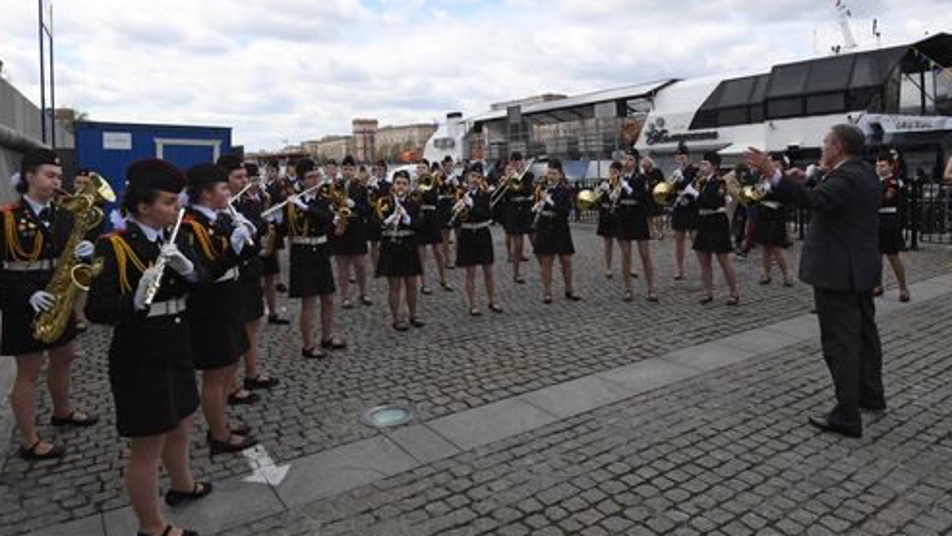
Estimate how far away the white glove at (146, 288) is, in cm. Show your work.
Edge pixels: (156, 265), (138, 310)
True span ≈ 24.8 cm
Apparent span = √((156 - 138)² + (310 - 265)²) = 48 px
Focal length ≈ 620 px
Depth = focal length · true span / apparent span = 620 · 24.8 / 48 = 320.3 cm
